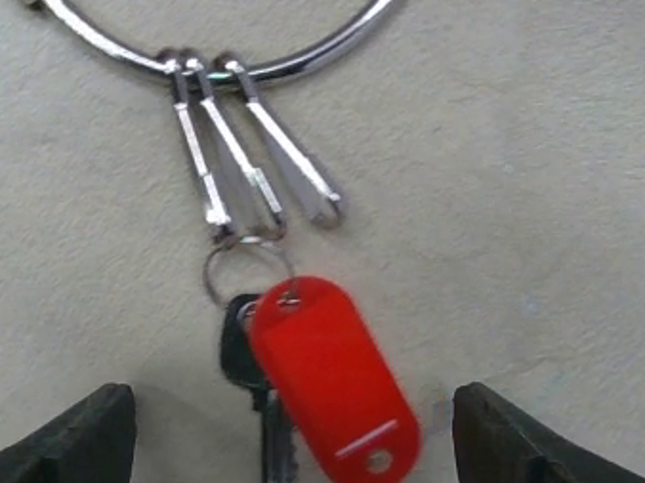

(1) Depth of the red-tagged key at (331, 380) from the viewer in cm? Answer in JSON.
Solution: {"value_cm": 15.0}
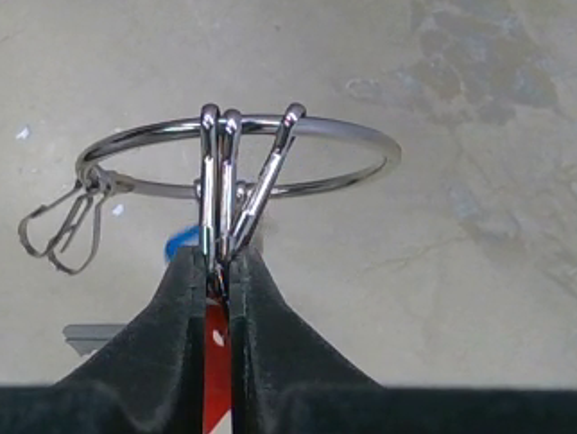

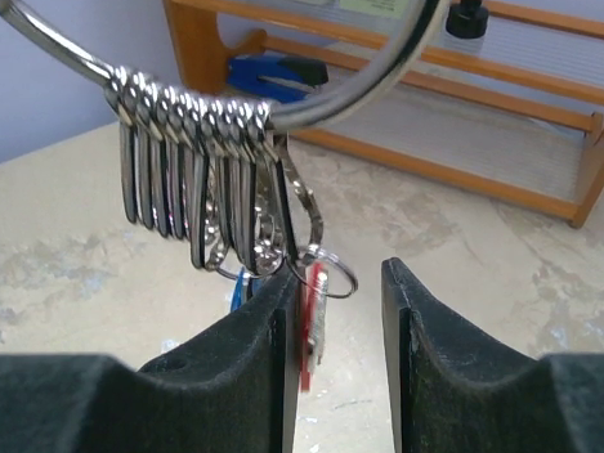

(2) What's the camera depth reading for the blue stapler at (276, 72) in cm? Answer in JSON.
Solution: {"value_cm": 65.1}
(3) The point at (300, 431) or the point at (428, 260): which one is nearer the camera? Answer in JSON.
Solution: {"value": "point at (300, 431)"}
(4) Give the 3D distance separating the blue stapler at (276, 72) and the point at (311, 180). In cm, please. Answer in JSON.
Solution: {"value_cm": 16.9}
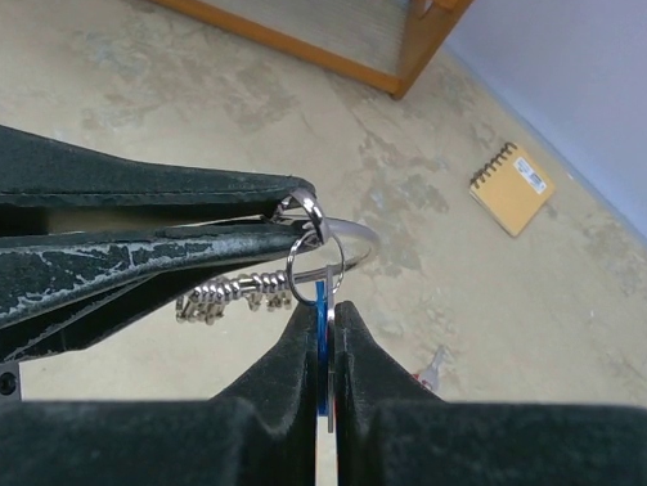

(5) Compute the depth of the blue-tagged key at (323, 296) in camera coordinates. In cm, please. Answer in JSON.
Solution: {"value_cm": 12.8}
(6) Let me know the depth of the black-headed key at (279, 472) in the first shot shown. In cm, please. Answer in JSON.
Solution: {"value_cm": 15.3}
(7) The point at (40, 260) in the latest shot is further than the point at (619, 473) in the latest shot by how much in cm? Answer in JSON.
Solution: {"value_cm": 5.9}
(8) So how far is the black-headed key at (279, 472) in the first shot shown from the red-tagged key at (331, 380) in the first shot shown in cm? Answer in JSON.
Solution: {"value_cm": 2.3}
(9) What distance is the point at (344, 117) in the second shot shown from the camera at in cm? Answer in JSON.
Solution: {"value_cm": 39.4}
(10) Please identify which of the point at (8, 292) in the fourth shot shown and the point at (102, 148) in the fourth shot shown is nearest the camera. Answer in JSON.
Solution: {"value": "point at (8, 292) in the fourth shot shown"}
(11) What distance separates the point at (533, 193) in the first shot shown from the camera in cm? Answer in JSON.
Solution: {"value_cm": 15.4}
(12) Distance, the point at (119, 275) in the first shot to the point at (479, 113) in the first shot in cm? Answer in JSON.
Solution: {"value_cm": 7.8}
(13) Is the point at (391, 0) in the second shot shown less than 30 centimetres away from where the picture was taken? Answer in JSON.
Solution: {"value": false}
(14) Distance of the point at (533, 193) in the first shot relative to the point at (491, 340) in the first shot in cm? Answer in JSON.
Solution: {"value_cm": 3.1}
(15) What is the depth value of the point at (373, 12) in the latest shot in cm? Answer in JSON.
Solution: {"value_cm": 65.7}
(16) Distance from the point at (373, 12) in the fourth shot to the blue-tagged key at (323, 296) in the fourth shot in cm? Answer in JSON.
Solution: {"value_cm": 61.7}
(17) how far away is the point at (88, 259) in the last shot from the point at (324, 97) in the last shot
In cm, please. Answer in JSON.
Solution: {"value_cm": 53.0}
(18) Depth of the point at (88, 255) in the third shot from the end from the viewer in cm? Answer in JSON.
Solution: {"value_cm": 37.4}
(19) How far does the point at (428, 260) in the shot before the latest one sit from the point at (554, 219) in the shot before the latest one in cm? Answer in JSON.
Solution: {"value_cm": 15.6}
